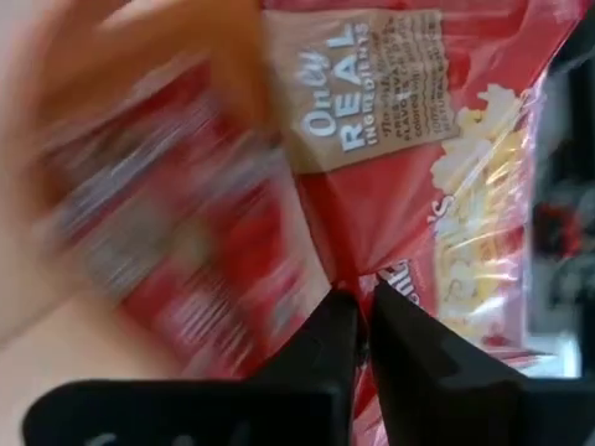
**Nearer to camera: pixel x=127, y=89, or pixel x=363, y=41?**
Pixel x=363, y=41, I think.

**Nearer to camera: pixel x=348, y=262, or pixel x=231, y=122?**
Pixel x=348, y=262, I think.

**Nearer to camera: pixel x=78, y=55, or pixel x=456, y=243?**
Pixel x=456, y=243, I think.

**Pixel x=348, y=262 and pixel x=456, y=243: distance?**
About 4.0 centimetres.

